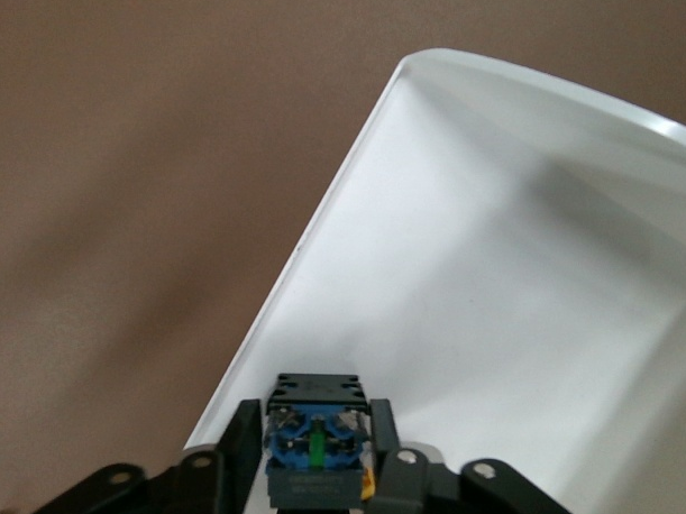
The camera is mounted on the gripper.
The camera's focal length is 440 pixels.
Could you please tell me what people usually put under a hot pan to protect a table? A trivet
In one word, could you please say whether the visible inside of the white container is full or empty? Empty
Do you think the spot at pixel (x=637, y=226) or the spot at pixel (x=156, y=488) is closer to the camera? The spot at pixel (x=156, y=488)
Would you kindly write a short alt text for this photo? A black gripper holds a small dark component with blue and green parts over a white container on a brown surface.
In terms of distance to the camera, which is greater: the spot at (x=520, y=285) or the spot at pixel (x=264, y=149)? The spot at pixel (x=264, y=149)
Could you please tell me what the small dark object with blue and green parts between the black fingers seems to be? It looks like a small electrical component, perhaps a relay or switch module.
